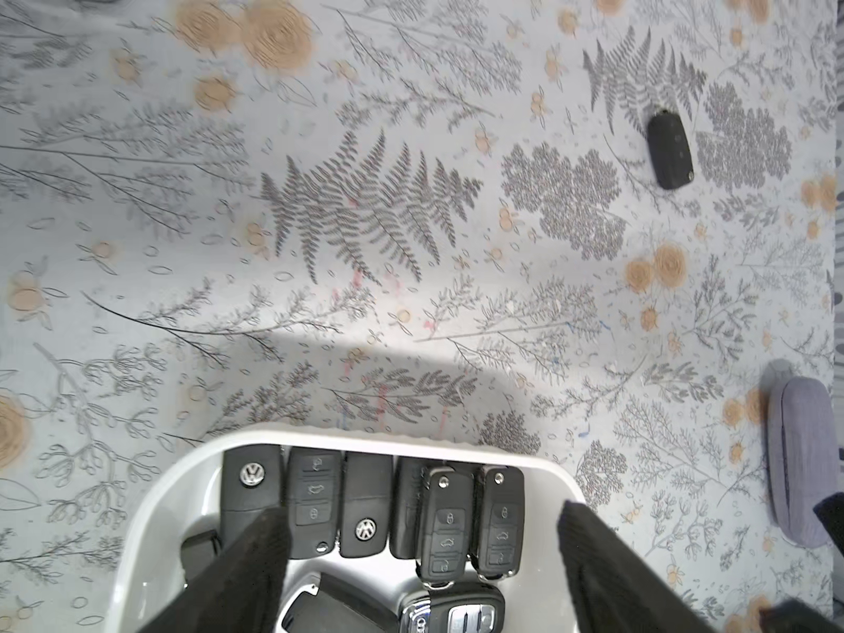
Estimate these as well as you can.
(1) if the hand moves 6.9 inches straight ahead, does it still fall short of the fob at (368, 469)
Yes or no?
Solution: No.
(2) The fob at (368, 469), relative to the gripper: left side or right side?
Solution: It's left for the fob at (368, 469).
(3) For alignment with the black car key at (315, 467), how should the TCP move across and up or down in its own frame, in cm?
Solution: It's 6.2 centimeters left and 8.4 centimeters down.
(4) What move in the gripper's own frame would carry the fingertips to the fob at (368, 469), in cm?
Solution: Move 3.2 centimeters left, 9.5 centimeters down and 10.0 centimeters forward.
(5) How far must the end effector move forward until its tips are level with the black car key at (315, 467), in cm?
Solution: About 9.2 centimeters, forward only.
